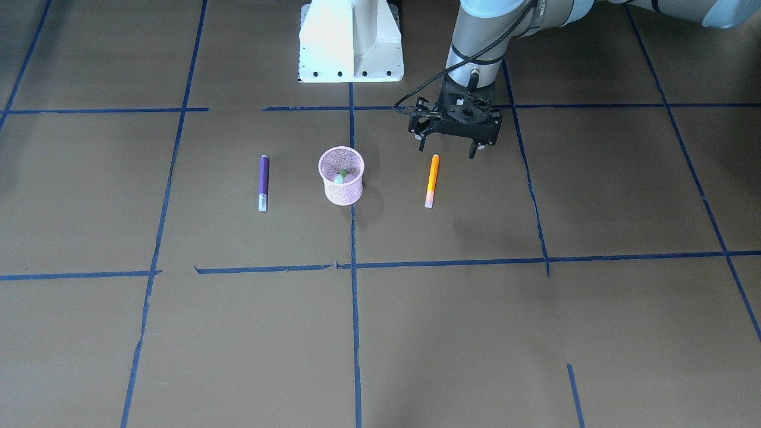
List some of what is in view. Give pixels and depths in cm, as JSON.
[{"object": "purple highlighter pen", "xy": [264, 175], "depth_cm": 90.1}, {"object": "orange highlighter pen", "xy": [434, 169], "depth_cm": 92.7}, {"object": "pink mesh pen holder", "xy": [342, 167], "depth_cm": 90.1}]
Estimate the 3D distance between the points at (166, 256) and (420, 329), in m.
0.524
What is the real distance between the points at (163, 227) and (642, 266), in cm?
100.2
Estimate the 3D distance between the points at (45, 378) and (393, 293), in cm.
63.9
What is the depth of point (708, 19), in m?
0.699
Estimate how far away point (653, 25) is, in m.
1.170
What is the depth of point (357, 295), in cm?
81.1
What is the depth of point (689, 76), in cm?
108.6
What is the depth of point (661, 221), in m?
0.912
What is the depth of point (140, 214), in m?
0.858
